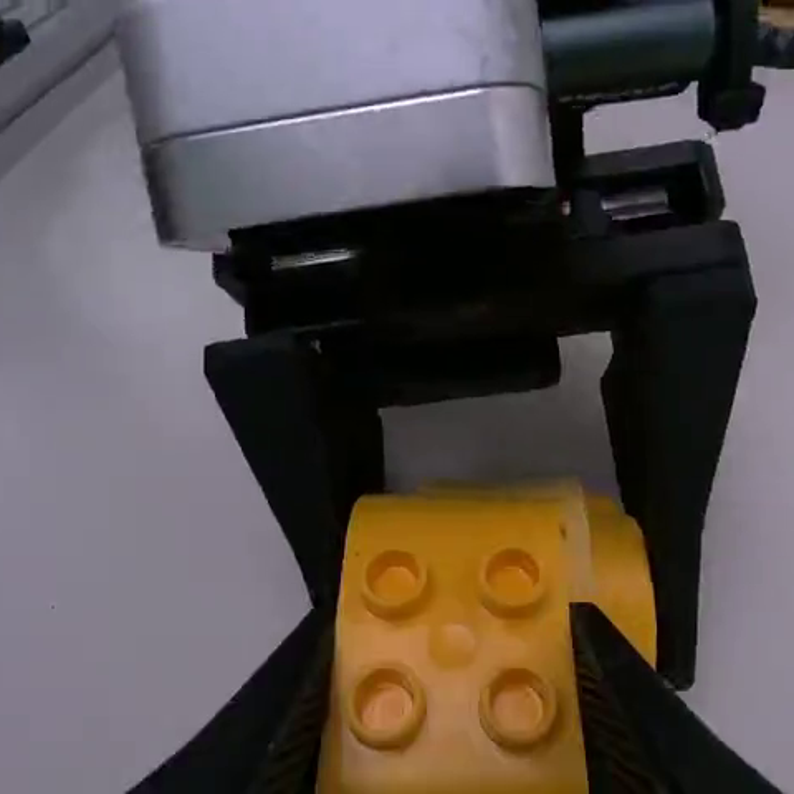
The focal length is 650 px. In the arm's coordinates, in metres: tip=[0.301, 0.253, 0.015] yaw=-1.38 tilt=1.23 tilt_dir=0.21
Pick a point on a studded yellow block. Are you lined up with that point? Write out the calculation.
Studded yellow block: pixel (454, 647)
Where the gripper would land, going straight down: (460, 642)
Gap right in the image ≈ 0.000 m
Gap up in the image ≈ -0.005 m
Image right, in the arm's axes = (cos(yaw), sin(yaw)) = (cos(-1.38), sin(-1.38)) = (0.190, -0.982)
Image up, in the arm's axes = (-sin(yaw), cos(yaw)) = (0.982, 0.190)
Move = gap right × image right + gap up × image up = 0.000 × (0.190, -0.982) + (-0.005) × (0.982, 0.190) = (-0.005, -0.001) m
New position = tip + move = (0.301, 0.253) + (-0.005, -0.001) = (0.296, 0.252) m
Distance to move = √((-0.005)² + (-0.001)²) = 0.005 m
Lined up (within 0.02 m)? 0.005 < 0.02, so yes
